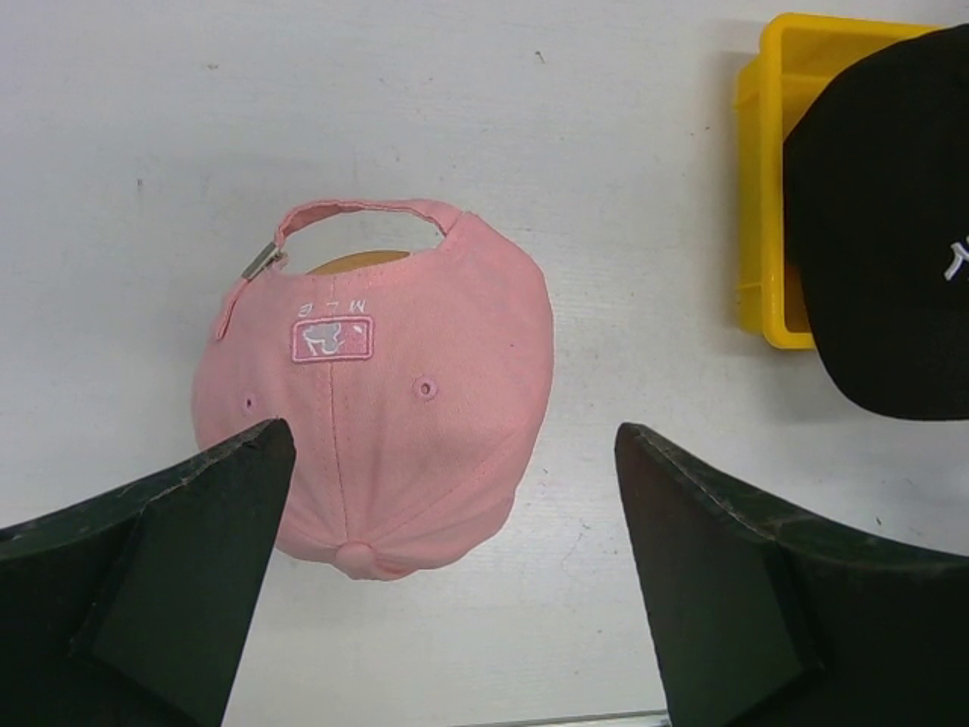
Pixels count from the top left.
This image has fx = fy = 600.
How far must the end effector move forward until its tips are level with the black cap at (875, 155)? 27.3 cm.
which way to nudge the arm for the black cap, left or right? Right.
